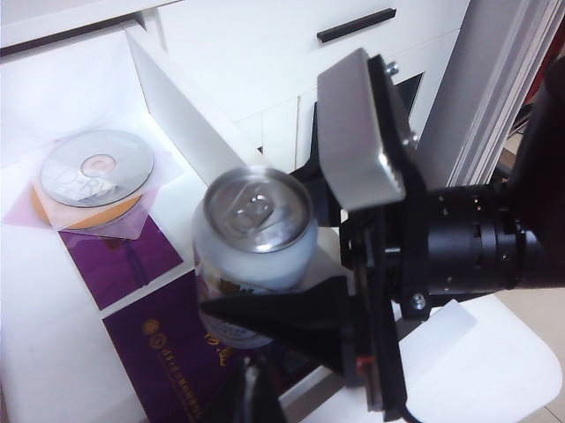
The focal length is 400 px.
[request] Depth reading at the point at (414, 220)? Reply in plain English.
[reply] In camera coordinates, the point at (414, 220) has a depth of 173mm.
[request] Distance from camera: which is greater, the sleeve located at (132, 225) or the point at (363, 133)? Reply in plain English.
[reply] Given the sleeve located at (132, 225) and the point at (363, 133), the farther one from the lens is the sleeve located at (132, 225).
[request] Between the point at (53, 89) and the point at (458, 291), which is nearer the lens? Reply in plain English.
[reply] Checking the point at (458, 291) against the point at (53, 89), the one with less depth is the point at (458, 291).
[request] Guess how far the point at (326, 377) is from the lens. Reply in plain English.
[reply] The distance from the camera to the point at (326, 377) is 213mm.
[request] Between the point at (315, 121) and the point at (71, 397), what's closest to the camera? Reply in plain English.
[reply] Of the two, the point at (315, 121) and the point at (71, 397), the one nearest the camera is the point at (71, 397).
[request] I'm wondering how far the point at (53, 89) is from the sleeve located at (132, 225). Reply in plain English.
[reply] A straight line from the sleeve located at (132, 225) to the point at (53, 89) would be 165mm long.
[request] Estimate how far the point at (363, 133) lies from the point at (71, 397) in the physical scene. Reply in plain English.
[reply] The point at (71, 397) and the point at (363, 133) sit about 313mm from each other.
